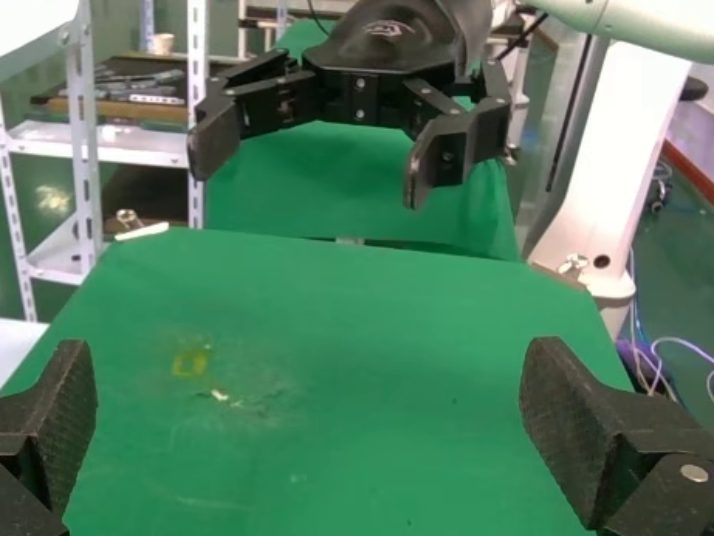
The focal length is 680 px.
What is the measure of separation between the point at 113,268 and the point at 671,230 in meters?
2.98

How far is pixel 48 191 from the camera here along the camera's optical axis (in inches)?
103.88

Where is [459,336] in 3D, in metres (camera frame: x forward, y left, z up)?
(0.722, -0.104, -0.073)

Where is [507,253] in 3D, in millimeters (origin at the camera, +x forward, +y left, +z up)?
(1225, -255, 23)

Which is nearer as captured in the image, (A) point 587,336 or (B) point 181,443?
(B) point 181,443

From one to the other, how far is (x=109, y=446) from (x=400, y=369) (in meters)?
0.28

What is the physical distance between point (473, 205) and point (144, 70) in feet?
3.01

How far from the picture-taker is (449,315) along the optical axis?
75.8cm

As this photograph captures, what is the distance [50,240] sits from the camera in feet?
5.21

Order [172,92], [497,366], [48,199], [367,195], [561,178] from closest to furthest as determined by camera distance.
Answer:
[497,366] → [367,195] → [172,92] → [561,178] → [48,199]

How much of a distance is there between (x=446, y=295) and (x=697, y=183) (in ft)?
10.46

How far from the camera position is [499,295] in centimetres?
81.5

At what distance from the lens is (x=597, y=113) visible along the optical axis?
1672 mm

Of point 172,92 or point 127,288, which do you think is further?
point 172,92

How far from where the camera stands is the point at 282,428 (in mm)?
563

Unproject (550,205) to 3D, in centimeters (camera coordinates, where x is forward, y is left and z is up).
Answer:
(182.4, -48.5, 15.6)

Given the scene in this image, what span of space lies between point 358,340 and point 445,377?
0.312 ft

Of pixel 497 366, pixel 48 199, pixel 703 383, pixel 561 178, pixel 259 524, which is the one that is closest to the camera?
pixel 259 524

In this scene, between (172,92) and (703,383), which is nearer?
(172,92)

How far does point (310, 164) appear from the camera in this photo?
1.27 metres

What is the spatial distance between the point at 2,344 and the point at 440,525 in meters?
0.57

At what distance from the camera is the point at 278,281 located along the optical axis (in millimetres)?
777

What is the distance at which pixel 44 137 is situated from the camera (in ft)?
4.47
